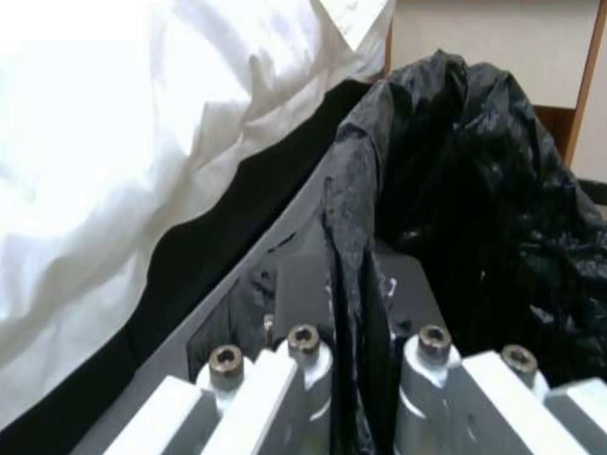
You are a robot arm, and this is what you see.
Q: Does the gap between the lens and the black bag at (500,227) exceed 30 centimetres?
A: No
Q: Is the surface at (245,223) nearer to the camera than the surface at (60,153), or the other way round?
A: The surface at (60,153)
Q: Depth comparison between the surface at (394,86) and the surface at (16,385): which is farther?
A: The surface at (16,385)
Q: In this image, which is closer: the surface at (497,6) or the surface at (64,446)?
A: The surface at (64,446)
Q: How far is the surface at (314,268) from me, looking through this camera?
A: 11.2 centimetres
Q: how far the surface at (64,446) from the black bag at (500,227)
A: 38.4 centimetres
